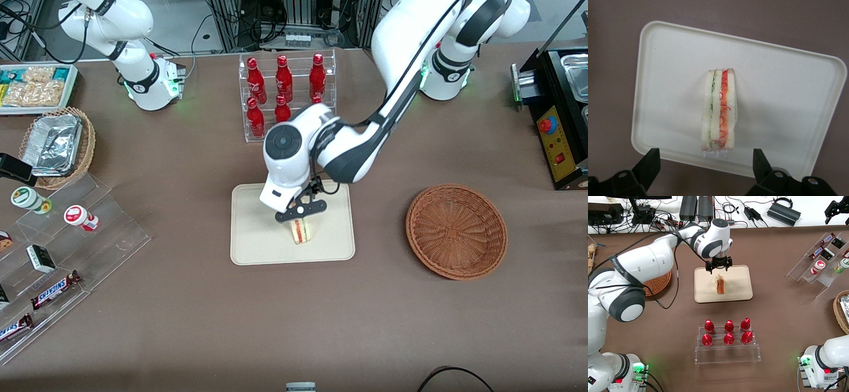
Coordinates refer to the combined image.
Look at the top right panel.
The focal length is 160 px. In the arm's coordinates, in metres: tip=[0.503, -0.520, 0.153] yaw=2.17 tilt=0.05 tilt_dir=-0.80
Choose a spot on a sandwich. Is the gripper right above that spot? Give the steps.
Sandwich: at (719, 111)
Spot straight below the gripper: (713, 127)
Gap right in the image ≈ 0.009 m
Gap up in the image ≈ 0.022 m
Image right, in the arm's axes = (cos(yaw), sin(yaw)) = (cos(2.17), sin(2.17)) = (-0.564, 0.826)
Image up, in the arm's axes = (-sin(yaw), cos(yaw)) = (-0.826, -0.564)
Move = gap right × image right + gap up × image up = 0.009 × (-0.564, 0.826) + 0.022 × (-0.826, -0.564) = (-0.023, -0.005) m
New position = tip + move = (0.503, -0.520) + (-0.023, -0.005) = (0.480, -0.525) m
Length of the move = √((-0.023)² + (-0.005)²) = 0.024 m
Lined up (within 0.02 m)? 0.024 ≥ 0.02, so no
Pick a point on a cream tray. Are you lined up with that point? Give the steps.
Cream tray: at (779, 85)
Spot straight below the gripper: (713, 127)
Gap right in the image ≈ 0.117 m
Gap up in the image ≈ 0.053 m
Image right, in the arm's axes = (cos(yaw), sin(yaw)) = (cos(2.17), sin(2.17)) = (-0.564, 0.826)
Image up, in the arm's axes = (-sin(yaw), cos(yaw)) = (-0.826, -0.564)
Move = gap right × image right + gap up × image up = 0.117 × (-0.564, 0.826) + 0.053 × (-0.826, -0.564) = (-0.110, 0.067) m
New position = tip + move = (0.503, -0.520) + (-0.110, 0.067) = (0.393, -0.453) m
Length of the move = √((-0.110)² + 0.067²) = 0.129 m
Lined up (within 0.02 m)? 0.129 ≥ 0.02, so no
